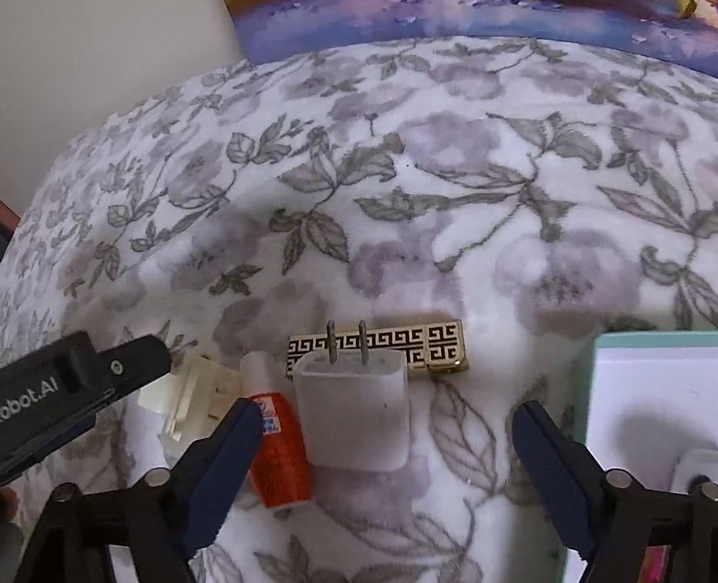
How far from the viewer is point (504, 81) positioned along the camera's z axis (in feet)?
0.747

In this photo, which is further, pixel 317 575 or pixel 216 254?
pixel 216 254

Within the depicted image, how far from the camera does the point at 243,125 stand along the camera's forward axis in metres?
0.291

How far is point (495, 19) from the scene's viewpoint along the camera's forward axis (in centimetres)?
24.8

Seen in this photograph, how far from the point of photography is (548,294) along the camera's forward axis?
0.158 m

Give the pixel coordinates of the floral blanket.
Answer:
(437, 168)

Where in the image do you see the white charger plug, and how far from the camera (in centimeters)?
(352, 415), 12.7 centimeters

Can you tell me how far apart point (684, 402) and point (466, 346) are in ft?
0.373

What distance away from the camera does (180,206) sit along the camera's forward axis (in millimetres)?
266

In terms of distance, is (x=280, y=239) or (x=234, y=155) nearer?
(x=280, y=239)

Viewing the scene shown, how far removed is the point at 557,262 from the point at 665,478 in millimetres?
119

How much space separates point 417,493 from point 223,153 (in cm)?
28.5

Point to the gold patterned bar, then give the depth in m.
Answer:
[429, 347], 0.150 m

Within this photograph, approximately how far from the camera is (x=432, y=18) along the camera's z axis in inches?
10.44

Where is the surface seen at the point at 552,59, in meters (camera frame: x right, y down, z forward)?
(0.158, -0.198, 0.230)

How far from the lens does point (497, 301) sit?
0.164 meters

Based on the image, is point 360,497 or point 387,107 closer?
point 360,497

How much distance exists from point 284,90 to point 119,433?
0.312 m

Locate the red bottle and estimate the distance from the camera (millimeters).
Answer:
[281, 457], 144 millimeters

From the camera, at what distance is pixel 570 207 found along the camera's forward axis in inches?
6.68

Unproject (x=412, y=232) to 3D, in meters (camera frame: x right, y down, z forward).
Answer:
(0.028, -0.031, 0.190)

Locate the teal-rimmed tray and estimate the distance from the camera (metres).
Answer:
(592,388), 0.107 metres
